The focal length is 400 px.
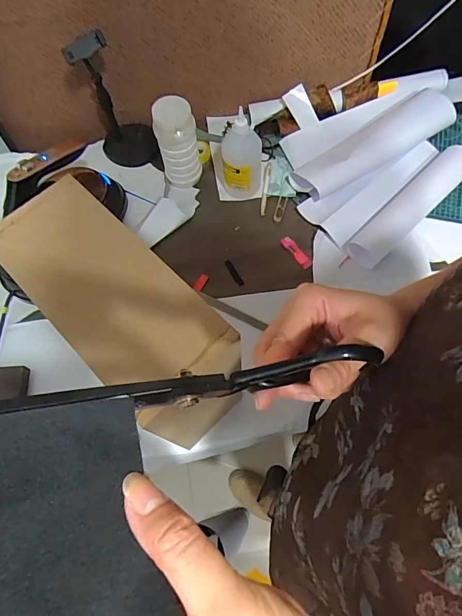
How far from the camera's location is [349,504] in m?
0.24

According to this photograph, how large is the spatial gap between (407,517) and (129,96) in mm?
946

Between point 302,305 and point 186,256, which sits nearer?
point 302,305

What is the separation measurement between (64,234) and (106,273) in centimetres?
7.0

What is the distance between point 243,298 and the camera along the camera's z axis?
767mm

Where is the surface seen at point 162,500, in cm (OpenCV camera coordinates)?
(-2.8, 7.8, 16.2)

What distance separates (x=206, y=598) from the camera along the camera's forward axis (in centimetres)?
13.7

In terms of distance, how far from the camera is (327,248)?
806mm

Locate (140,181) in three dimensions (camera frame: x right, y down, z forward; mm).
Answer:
(-198, -279, 883)

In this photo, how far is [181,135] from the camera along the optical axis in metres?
0.75

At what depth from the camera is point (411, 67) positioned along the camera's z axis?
904 mm

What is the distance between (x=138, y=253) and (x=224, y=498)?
1.06 metres

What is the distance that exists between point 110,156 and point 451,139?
0.76 metres

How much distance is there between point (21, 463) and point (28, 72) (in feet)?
2.93

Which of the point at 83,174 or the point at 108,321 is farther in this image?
the point at 83,174

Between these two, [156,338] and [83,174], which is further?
[83,174]

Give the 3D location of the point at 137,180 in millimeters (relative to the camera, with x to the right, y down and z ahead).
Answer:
(-205, -280, 884)

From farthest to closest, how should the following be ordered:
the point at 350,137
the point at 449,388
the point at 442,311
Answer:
the point at 350,137 → the point at 442,311 → the point at 449,388

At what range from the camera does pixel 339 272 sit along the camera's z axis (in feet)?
2.57

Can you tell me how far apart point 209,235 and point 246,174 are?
0.458ft

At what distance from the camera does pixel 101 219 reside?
1.432ft

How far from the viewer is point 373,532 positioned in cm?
20.2

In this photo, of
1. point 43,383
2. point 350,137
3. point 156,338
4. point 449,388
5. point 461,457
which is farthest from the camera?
point 350,137
